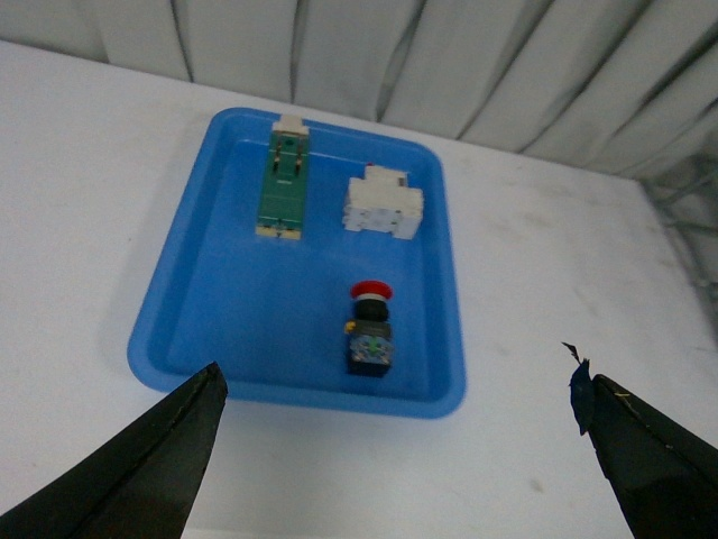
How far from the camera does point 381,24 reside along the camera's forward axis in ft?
1.48

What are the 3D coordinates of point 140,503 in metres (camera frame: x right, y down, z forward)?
(-0.034, 0.036, 0.070)

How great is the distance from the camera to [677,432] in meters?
0.08

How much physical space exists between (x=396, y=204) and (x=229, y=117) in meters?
0.20

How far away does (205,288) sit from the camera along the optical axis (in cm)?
39.3

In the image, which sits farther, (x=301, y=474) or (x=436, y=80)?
(x=436, y=80)

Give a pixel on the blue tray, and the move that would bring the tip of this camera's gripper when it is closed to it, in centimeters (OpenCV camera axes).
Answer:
[178, 326], offset (-15.7, 2.0, 26.6)

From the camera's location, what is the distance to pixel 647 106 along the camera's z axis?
20.51 inches

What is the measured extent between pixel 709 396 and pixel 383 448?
0.35 meters

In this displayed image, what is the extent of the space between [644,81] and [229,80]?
1.533ft

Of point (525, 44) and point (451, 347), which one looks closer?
point (451, 347)

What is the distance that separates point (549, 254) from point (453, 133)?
0.645 ft

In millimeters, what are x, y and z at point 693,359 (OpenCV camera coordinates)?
(360, 90, 476)

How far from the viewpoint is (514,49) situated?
1.577 ft

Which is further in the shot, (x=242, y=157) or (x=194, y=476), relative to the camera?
(x=242, y=157)

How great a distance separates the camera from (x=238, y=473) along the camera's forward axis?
1.048 feet

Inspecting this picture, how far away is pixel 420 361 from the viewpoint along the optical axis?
0.40m

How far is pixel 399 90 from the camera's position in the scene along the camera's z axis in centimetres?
52.1
